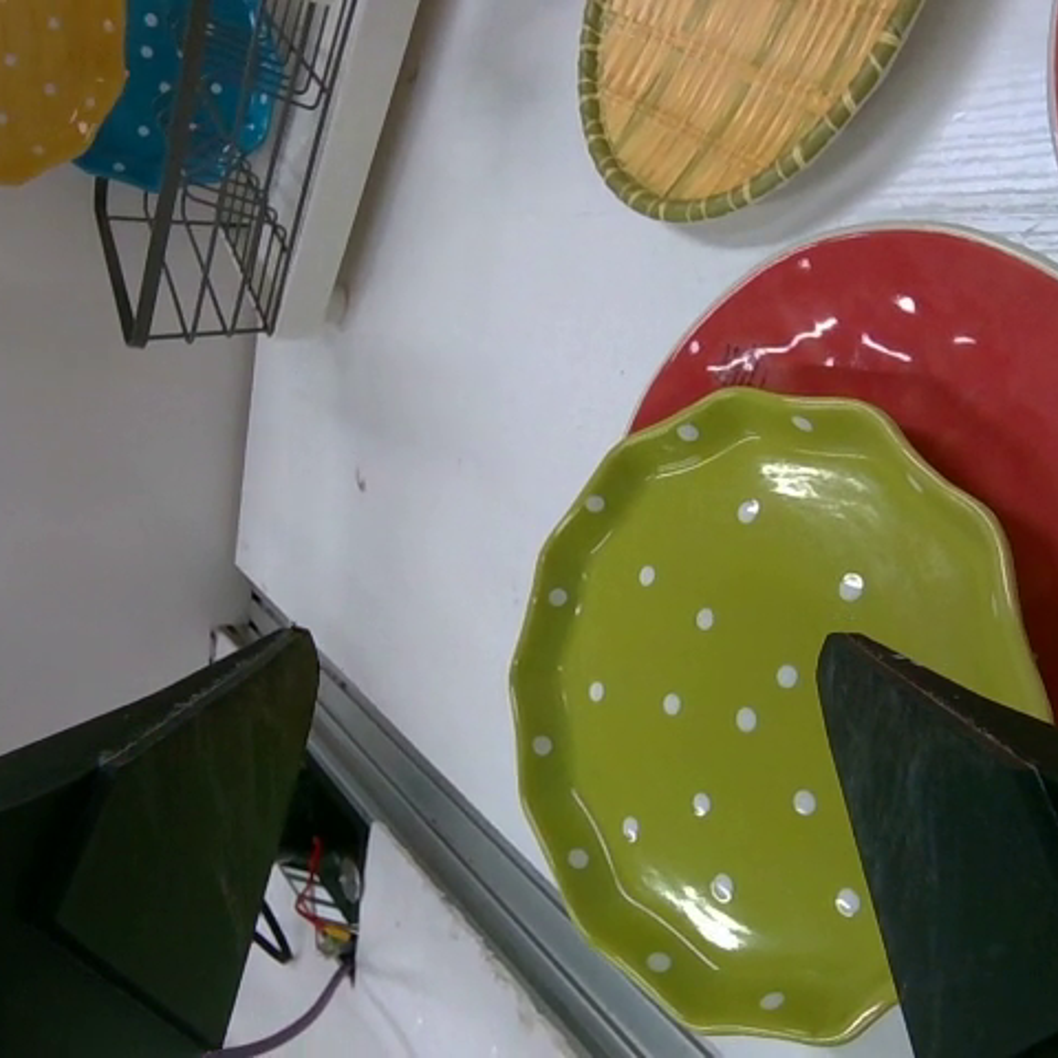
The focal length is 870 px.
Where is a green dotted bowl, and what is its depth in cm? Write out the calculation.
Pixel: (770, 728)
Edges: (617, 963), (902, 438)
Span in the image = √((902 − 617)² + (963 − 438)²) = 597 px
True span ≈ 18.4 cm
Depth = focal length × true span / span in the image = 870 × 18.4 / 597 = 26.8 cm
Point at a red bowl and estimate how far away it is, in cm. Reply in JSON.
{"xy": [1012, 419], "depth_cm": 22.7}
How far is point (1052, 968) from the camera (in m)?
0.076
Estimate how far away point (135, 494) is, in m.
0.802
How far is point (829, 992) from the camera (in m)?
0.232
